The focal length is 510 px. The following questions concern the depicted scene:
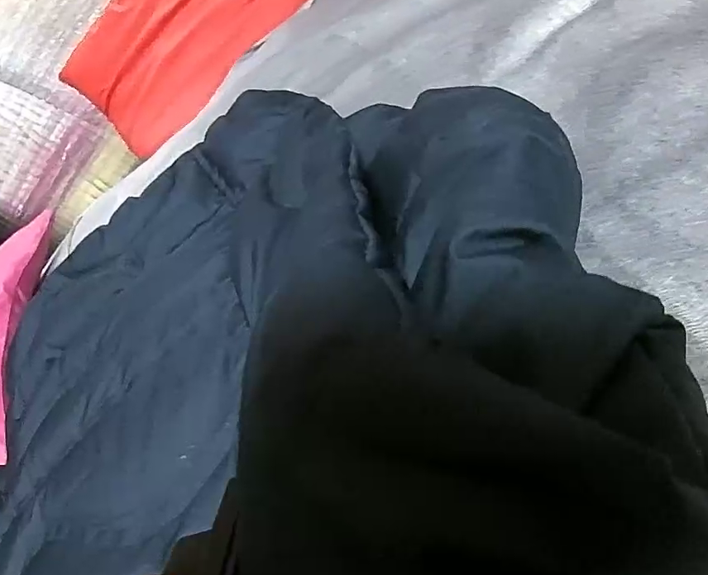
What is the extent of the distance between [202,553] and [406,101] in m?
0.229

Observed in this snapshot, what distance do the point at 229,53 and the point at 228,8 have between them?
0.257 feet

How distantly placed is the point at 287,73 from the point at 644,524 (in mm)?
428

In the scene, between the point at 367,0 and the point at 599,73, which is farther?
the point at 367,0

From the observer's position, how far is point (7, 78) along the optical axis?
0.764 metres

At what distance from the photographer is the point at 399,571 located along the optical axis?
69 millimetres

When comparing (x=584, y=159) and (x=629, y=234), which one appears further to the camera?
(x=584, y=159)

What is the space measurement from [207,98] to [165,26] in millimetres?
167

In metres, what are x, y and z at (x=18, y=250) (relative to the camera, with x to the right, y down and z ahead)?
(-0.469, -0.068, 0.608)

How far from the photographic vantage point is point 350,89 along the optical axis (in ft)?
0.999

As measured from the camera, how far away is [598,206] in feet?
0.442

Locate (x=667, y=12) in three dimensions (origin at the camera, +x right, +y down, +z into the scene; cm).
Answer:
(12.4, -11.3, 15.1)

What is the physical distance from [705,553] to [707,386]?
0.039 metres

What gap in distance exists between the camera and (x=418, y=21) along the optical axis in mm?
293

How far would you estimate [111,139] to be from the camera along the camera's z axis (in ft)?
3.002

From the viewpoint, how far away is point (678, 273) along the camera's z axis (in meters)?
0.106

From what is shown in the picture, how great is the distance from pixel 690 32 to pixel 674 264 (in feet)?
0.341

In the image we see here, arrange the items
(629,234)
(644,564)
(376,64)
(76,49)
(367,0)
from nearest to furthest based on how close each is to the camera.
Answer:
1. (644,564)
2. (629,234)
3. (376,64)
4. (367,0)
5. (76,49)

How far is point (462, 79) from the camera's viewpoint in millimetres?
224

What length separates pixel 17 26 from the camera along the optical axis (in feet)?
2.334

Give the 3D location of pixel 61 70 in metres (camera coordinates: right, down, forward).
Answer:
(-0.537, -0.437, 0.793)

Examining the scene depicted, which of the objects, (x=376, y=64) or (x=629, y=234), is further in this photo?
(x=376, y=64)

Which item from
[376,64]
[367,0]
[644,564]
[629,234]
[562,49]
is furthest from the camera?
[367,0]
